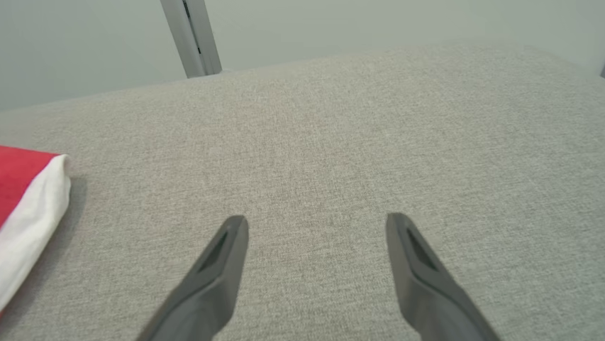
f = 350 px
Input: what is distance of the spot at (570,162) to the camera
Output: 8.5 in
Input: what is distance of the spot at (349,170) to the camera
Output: 8.7 in
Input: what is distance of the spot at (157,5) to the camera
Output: 25.1 in
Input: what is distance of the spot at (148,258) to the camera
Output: 7.1 in
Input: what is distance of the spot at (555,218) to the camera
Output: 7.1 in
